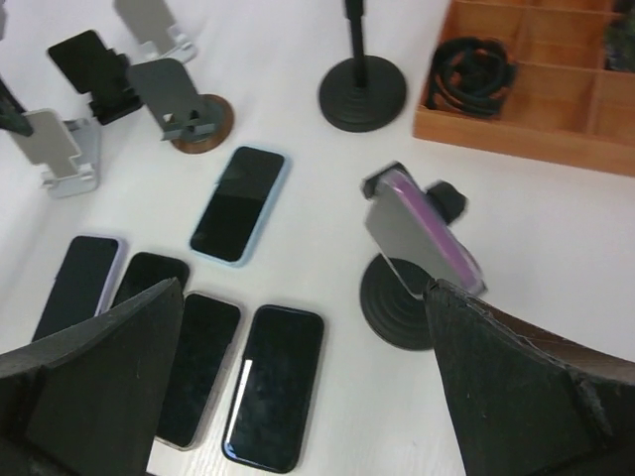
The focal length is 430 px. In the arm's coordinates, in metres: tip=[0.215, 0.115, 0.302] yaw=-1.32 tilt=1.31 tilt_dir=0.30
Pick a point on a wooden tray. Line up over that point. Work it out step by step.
Wooden tray: pixel (591, 118)
Going straight down, the gripper lands at: (361, 377)
Offset right in the picture ~ 0.245 m
Offset up in the picture ~ 0.238 m
Picture right, in the arm's axes = (cos(yaw), sin(yaw)) = (cos(-1.32), sin(-1.32)) = (0.248, -0.969)
Picture up, in the arm's axes = (-sin(yaw), cos(yaw)) = (0.969, 0.248)
Move = offset right * picture right + offset up * picture up = 0.245 * (0.248, -0.969) + 0.238 * (0.969, 0.248) = (0.291, -0.178) m
Target = tip + move = (0.215, 0.115) + (0.291, -0.178) = (0.506, -0.063) m
Distance to move = sqrt(0.291**2 + (-0.178)**2) = 0.341 m
Already lined up (within 0.02 m)? 0.341 >= 0.02, so no
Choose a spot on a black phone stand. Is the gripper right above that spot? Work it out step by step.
Black phone stand: pixel (363, 84)
Going straight down, the gripper lands at: (361, 377)
Offset right in the picture ~ 0.020 m
Offset up in the picture ~ 0.337 m
Picture right, in the arm's axes = (cos(yaw), sin(yaw)) = (cos(-1.32), sin(-1.32)) = (0.248, -0.969)
Picture up, in the arm's axes = (-sin(yaw), cos(yaw)) = (0.969, 0.248)
Move = offset right * picture right + offset up * picture up = 0.020 * (0.248, -0.969) + 0.337 * (0.969, 0.248) = (0.332, 0.064) m
Target = tip + move = (0.215, 0.115) + (0.332, 0.064) = (0.547, 0.179) m
Distance to move = sqrt(0.332**2 + 0.064**2) = 0.338 m
Lined up (within 0.02 m)? 0.338 >= 0.02, so no
